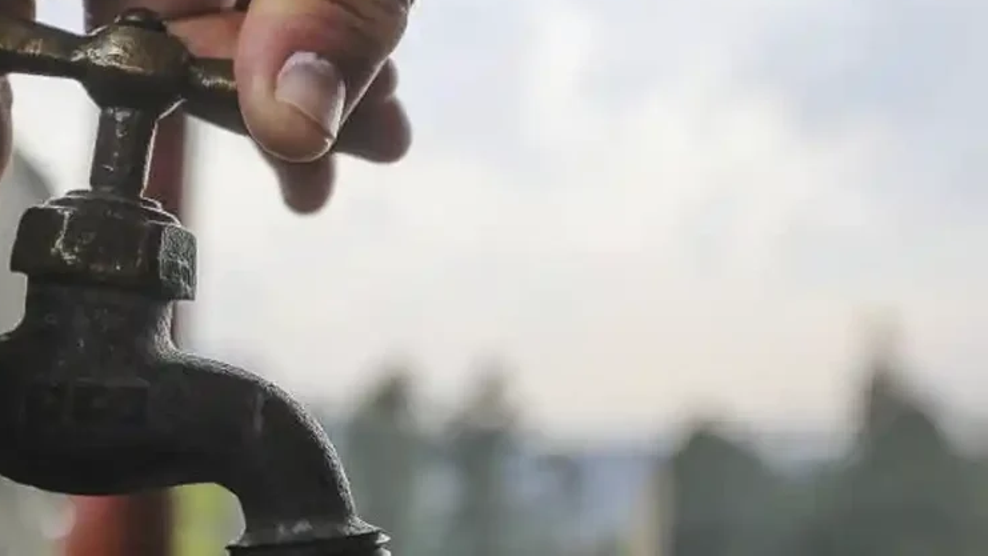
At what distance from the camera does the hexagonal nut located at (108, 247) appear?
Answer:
0.338 metres
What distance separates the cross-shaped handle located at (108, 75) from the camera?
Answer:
0.344 metres
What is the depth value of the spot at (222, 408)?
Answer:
0.341 metres
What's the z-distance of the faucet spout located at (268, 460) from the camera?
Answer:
0.341 metres
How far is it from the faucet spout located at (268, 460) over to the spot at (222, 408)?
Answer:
0.011 metres
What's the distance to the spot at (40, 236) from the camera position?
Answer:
0.340 metres
